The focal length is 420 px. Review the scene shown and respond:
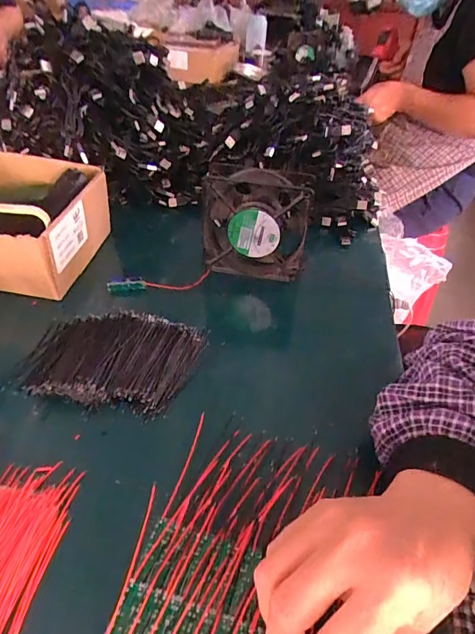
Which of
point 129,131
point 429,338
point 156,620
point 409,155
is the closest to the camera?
point 156,620

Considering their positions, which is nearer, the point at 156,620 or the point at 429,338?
the point at 156,620

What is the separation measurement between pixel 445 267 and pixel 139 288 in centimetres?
70.8

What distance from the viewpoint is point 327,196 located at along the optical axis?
60.5 cm

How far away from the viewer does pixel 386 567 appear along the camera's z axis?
179 mm

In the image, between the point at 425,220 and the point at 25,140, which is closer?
the point at 25,140

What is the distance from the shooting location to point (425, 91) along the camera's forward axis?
0.98 metres

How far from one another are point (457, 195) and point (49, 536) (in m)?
1.16

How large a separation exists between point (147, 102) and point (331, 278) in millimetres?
351

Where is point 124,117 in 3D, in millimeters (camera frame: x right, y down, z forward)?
(-150, -266, 577)

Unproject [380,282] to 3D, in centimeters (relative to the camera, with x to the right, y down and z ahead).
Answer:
(17.9, -4.2, 52.2)

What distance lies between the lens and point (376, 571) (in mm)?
180

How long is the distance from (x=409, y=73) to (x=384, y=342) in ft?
3.18

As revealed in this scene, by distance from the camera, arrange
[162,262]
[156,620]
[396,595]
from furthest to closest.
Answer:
1. [162,262]
2. [156,620]
3. [396,595]

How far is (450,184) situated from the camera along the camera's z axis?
1031 mm

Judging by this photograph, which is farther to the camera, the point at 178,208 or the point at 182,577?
the point at 178,208

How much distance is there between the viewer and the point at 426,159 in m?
1.02

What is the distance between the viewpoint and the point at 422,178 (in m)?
1.01

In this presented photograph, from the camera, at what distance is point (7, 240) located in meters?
0.41

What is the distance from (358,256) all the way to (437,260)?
16.58 inches

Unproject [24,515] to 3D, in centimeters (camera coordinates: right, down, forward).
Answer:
(-14.5, 13.5, 28.0)

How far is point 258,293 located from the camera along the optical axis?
20.74 inches

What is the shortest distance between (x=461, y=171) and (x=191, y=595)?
3.586 ft
